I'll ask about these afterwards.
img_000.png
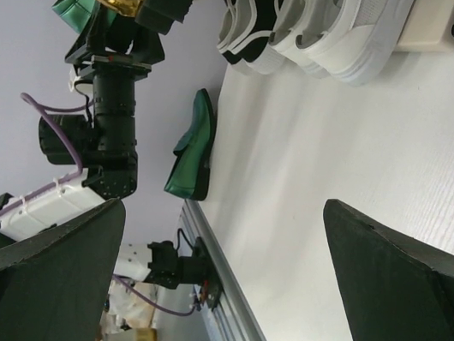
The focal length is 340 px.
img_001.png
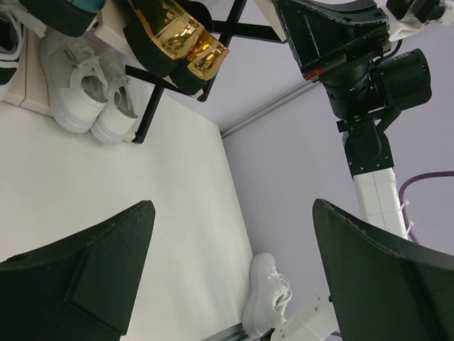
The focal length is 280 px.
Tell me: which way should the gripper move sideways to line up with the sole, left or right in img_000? right
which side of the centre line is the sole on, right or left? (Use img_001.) left
